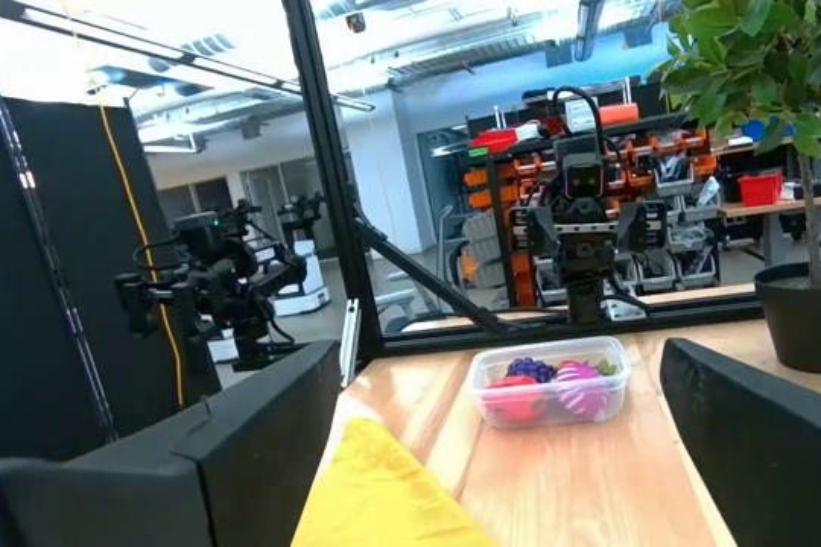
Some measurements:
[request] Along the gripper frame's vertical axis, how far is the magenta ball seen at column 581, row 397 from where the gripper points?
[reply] down 228 millimeters
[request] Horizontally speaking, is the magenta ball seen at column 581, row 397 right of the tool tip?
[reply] yes
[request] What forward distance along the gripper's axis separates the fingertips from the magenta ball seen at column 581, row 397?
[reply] 319 millimeters
